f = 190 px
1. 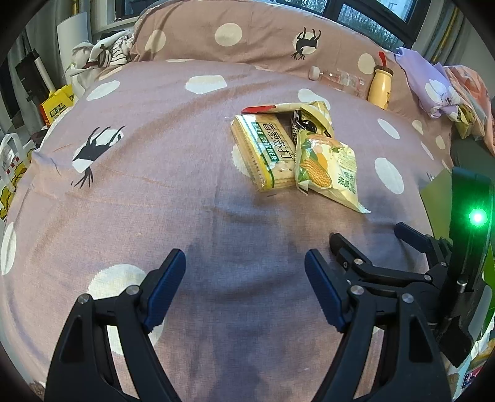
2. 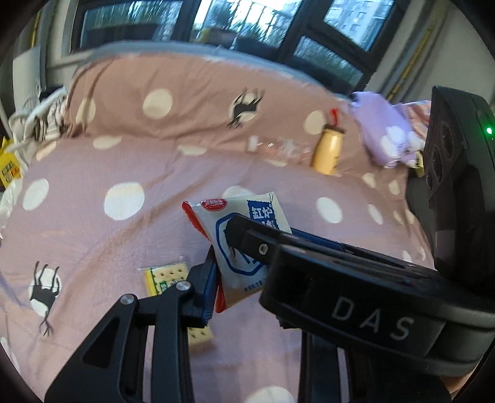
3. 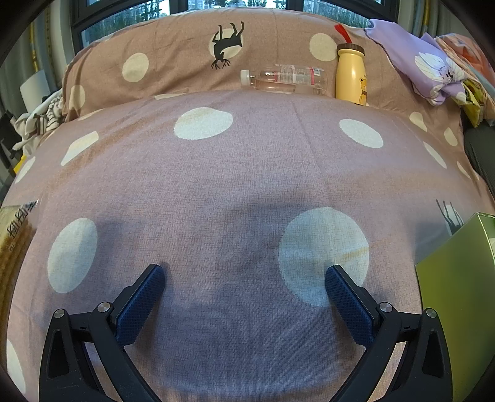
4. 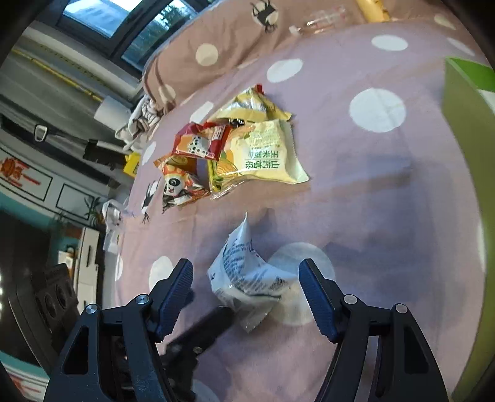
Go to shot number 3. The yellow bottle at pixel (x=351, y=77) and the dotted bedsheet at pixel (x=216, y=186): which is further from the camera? The yellow bottle
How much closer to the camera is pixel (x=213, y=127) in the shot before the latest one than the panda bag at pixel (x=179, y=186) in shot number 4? 4.7 cm
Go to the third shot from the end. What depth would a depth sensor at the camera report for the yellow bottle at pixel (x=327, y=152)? 46.9 cm
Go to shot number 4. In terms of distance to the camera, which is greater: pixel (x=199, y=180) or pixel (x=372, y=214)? Pixel (x=199, y=180)
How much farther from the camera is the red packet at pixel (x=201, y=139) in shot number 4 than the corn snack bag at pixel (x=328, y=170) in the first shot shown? 7.8 cm
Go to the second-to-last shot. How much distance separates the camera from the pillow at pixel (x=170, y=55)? 26.8 cm
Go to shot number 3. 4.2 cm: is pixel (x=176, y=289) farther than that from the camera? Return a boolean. True
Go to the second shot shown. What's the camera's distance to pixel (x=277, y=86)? 39.5 cm
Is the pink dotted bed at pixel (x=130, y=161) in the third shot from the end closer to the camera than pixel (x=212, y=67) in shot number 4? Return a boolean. True
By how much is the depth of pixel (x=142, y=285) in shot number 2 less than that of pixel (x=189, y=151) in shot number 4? 4.0 cm
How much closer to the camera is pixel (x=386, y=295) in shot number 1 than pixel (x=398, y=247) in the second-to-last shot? 3.0 cm
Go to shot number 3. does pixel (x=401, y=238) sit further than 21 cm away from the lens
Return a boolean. False
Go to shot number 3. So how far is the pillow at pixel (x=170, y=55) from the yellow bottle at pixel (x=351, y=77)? 36.2 cm
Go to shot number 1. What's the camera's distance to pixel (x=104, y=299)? 6.3 cm
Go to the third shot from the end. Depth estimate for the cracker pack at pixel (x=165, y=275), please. 19.4 cm
